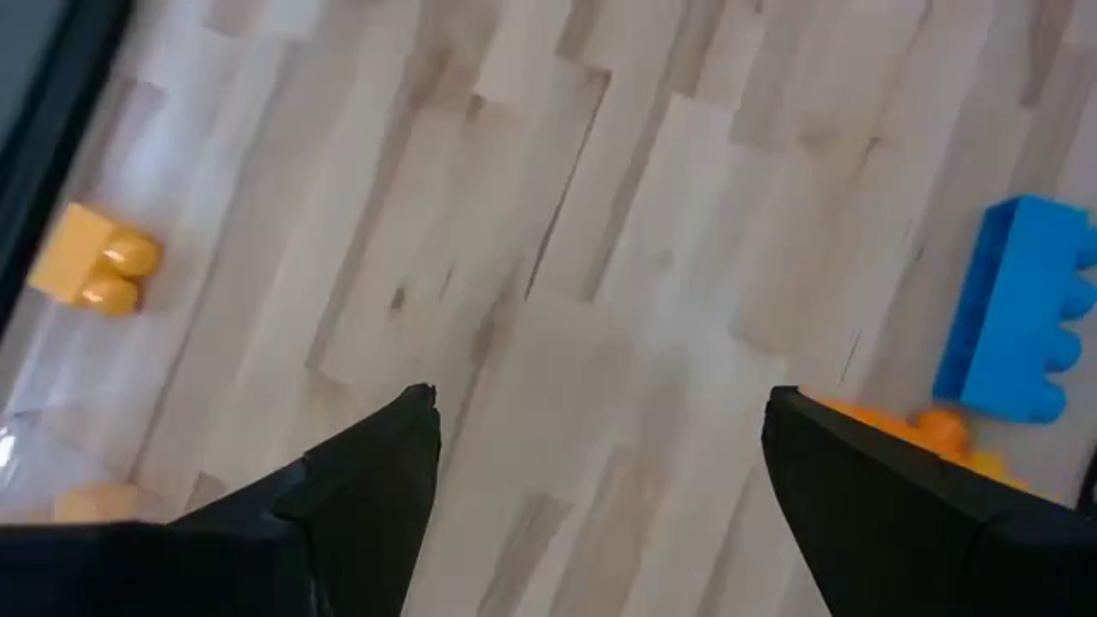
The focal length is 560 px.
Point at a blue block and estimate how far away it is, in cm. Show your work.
Location: (1012, 345)
Edge pixels: (993, 416), (1057, 202)
Size in the image = sqrt((1057 - 993)^2 + (416 - 202)^2) = 223 px
True size: about 13.0 cm
Distance from the camera = focal length * true size / size in the image = 560 * 13.0 / 223 = 32.6 cm
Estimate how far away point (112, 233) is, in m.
0.376
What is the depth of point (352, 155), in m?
0.394
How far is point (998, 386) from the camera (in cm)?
31.6
